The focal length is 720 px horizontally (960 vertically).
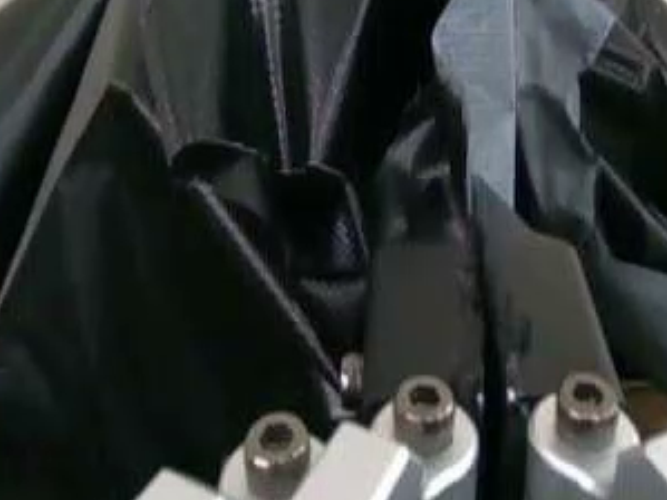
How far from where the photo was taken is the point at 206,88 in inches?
5.96

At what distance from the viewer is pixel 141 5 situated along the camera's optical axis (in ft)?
0.502

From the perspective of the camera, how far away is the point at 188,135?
5.87 inches

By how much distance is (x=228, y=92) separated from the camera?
0.501 ft

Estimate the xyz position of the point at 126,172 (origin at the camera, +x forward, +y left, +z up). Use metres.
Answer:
(0.152, 0.042, 0.012)

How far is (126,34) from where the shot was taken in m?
0.153

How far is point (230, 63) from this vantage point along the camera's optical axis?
153mm

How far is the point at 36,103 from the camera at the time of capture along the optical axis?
0.831 ft

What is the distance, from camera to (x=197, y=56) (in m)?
0.152

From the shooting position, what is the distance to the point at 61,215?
0.154 m
